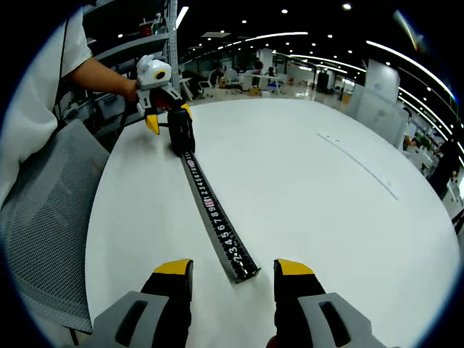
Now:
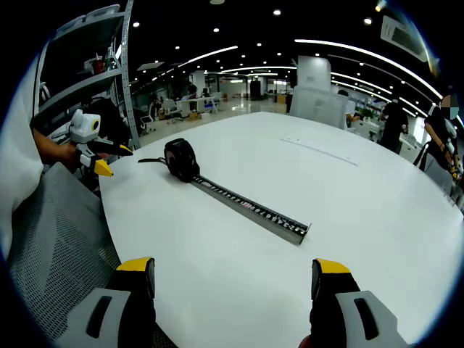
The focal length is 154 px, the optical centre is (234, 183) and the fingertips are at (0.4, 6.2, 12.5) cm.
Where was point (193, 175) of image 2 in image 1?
[187, 149]
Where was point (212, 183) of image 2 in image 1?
[197, 164]
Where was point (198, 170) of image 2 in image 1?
[193, 146]
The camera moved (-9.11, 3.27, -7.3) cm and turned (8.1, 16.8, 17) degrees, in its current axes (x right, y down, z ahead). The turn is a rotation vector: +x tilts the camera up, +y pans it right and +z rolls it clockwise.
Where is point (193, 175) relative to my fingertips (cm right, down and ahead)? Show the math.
In image 1: (187, 149)
Lens distortion: small
With the camera's turn undone = (187, 149) rotated by (-8.1, -16.8, -17) degrees = (127, 192)
Disparity in x = 127 - 193 = -66 px
Pixels from centre = 127 - 234 = -107 px
Depth = (focal length · move right - pixels from centre · move ahead) / disparity = (154 · (-9.11) - (-107) · (-7.3)) / (-66) = (-1402.94 - 781.1) / (-66) = -2184.04 / (-66) = 33.1 cm
Right of the camera ≈ -9.1 cm
Down from the camera ≈ -1.8 cm
Offset = (right, down, depth) - fingertips = (-9.1, -1.8, 33.1) - (0.4, 6.2, 12.5) = (-9.5, -8.0, 20.6) cm
Between the fingers? no
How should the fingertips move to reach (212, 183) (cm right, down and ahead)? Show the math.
In image 1: (197, 164)
Lens distortion: small
With the camera's turn undone = (197, 164) rotated by (-8.1, -16.8, -17) degrees = (144, 205)
Disparity in x = 144 - 212 = -68 px
Pixels from centre = 144 - 234 = -90 px
Depth = (focal length · move right - pixels from centre · move ahead) / disparity = (154 · (-9.11) - (-90) · (-7.3)) / (-68) = (-1402.94 - 657) / (-68) = -2059.94 / (-68) = 30.3 cm
Right of the camera = (x - centre x) · depth / focal length = (212 - 234) · 30.3 / 154 = -4.3 cm
Down from the camera = (y - centre y) · depth / focal length = (183 - 183) · 30.3 / 154 = 0.0 cm
Offset = (right, down, depth) - fingertips = (-4.3, 0.0, 30.3) - (0.4, 6.2, 12.5) = (-4.7, -6.2, 17.8) cm
Between the fingers? no
